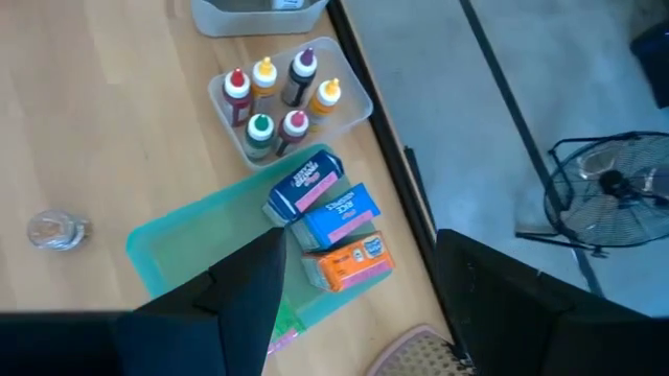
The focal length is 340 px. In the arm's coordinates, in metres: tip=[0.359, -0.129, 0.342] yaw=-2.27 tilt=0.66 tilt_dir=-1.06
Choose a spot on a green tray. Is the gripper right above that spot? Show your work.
Green tray: pixel (200, 251)
Going straight down, the gripper lands at: (269, 264)
Offset right in the image ≈ -0.086 m
Offset up in the image ≈ 0.014 m
Image right, in the arm's axes = (cos(yaw), sin(yaw)) = (cos(-2.27), sin(-2.27)) = (-0.644, -0.765)
Image up, in the arm's axes = (-sin(yaw), cos(yaw)) = (0.765, -0.644)
Move = offset right * image right + offset up * image up = -0.086 * (-0.644, -0.765) + 0.014 * (0.765, -0.644) = (0.066, 0.057) m
Goal = tip + move = (0.359, -0.129) + (0.066, 0.057) = (0.425, -0.072) m
Length of the move = sqrt(0.066^2 + 0.057^2) = 0.087 m
Lined up (within 0.02 m)? 0.087 >= 0.02, so no
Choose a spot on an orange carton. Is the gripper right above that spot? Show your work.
Orange carton: pixel (350, 262)
Going straight down, the gripper lands at: (269, 264)
Offset right in the image ≈ 0.070 m
Offset up in the image ≈ 0.000 m
Image right, in the arm's axes = (cos(yaw), sin(yaw)) = (cos(-2.27), sin(-2.27)) = (-0.644, -0.765)
Image up, in the arm's axes = (-sin(yaw), cos(yaw)) = (0.765, -0.644)
Move = offset right * image right + offset up * image up = 0.070 * (-0.644, -0.765) + 0.000 * (0.765, -0.644) = (-0.045, -0.054) m
Goal = tip + move = (0.359, -0.129) + (-0.045, -0.054) = (0.314, -0.183) m
Length of the move = sqrt((-0.045)^2 + (-0.054)^2) = 0.070 m
Lined up (within 0.02 m)? 0.070 >= 0.02, so no
